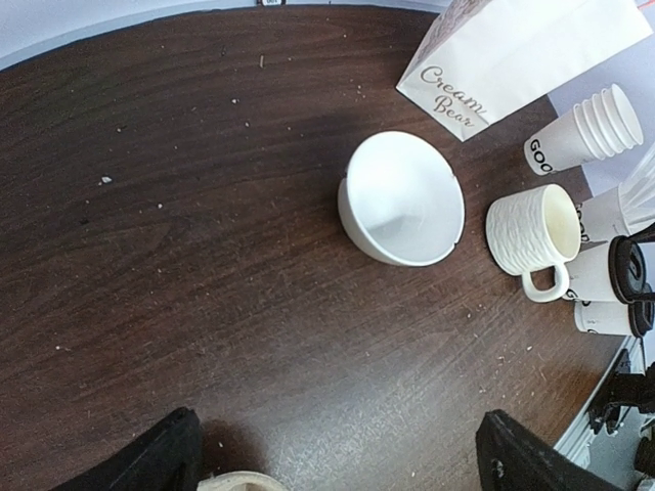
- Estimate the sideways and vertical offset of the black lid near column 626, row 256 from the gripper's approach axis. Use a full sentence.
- It's 0.347 m to the right and 0.044 m down in the gripper's frame.
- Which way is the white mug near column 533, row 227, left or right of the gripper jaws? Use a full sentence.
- In this image, the white mug near column 533, row 227 sits on the gripper's right.
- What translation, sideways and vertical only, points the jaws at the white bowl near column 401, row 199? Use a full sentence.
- Lining up the fingers on the white bowl near column 401, row 199 means moving them 0.059 m to the right and 0.001 m up.
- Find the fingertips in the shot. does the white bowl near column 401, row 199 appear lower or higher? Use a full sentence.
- The white bowl near column 401, row 199 is higher in the shot.
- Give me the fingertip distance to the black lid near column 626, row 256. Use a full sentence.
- The black lid near column 626, row 256 is located 0.417 m from the end effector's fingertips.
